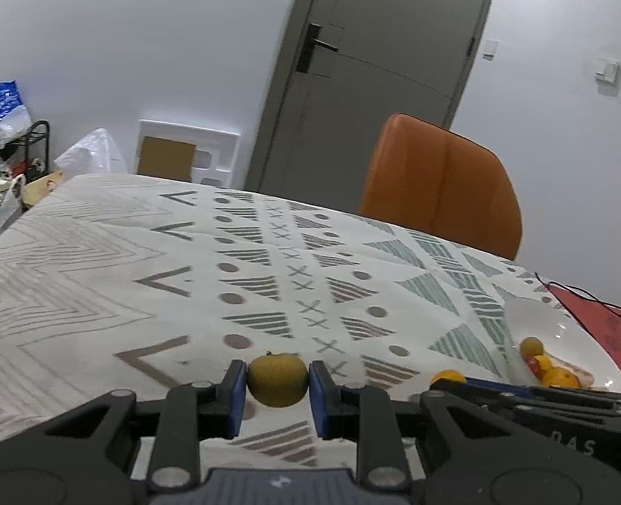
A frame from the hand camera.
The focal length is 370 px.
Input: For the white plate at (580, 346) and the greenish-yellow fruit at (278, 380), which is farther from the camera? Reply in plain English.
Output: Checking the white plate at (580, 346) against the greenish-yellow fruit at (278, 380), the farther from the camera turns out to be the white plate.
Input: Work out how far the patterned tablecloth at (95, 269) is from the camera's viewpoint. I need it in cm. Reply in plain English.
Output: The patterned tablecloth at (95, 269) has a depth from the camera of 24.8 centimetres.
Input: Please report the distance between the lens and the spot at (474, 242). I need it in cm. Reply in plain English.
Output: The camera sees the spot at (474, 242) at a depth of 84.6 centimetres.
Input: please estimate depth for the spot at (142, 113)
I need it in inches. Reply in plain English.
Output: The range from the camera to the spot at (142, 113) is 56.3 inches.
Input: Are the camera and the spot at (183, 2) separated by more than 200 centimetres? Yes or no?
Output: no
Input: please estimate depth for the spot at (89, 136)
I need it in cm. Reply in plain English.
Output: The z-distance from the camera to the spot at (89, 136) is 127.5 centimetres.
